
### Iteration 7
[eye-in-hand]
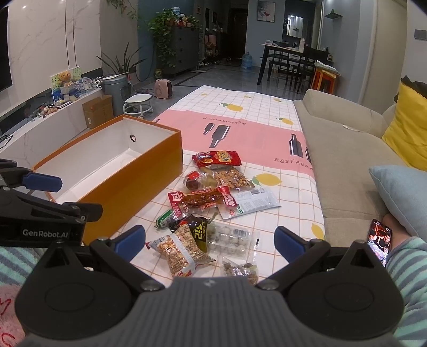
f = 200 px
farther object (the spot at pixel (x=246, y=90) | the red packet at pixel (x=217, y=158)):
the spot at pixel (x=246, y=90)

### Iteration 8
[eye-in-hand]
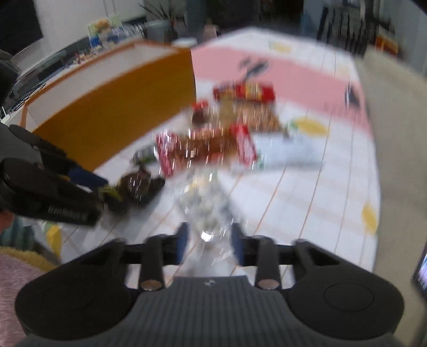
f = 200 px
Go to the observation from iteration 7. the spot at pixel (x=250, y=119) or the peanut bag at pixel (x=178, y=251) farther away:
the spot at pixel (x=250, y=119)
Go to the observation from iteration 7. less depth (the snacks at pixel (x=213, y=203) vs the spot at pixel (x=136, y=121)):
the snacks at pixel (x=213, y=203)
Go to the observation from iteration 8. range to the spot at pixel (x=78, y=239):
20.8 centimeters
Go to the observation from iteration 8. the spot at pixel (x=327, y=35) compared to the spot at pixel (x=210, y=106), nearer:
the spot at pixel (x=210, y=106)
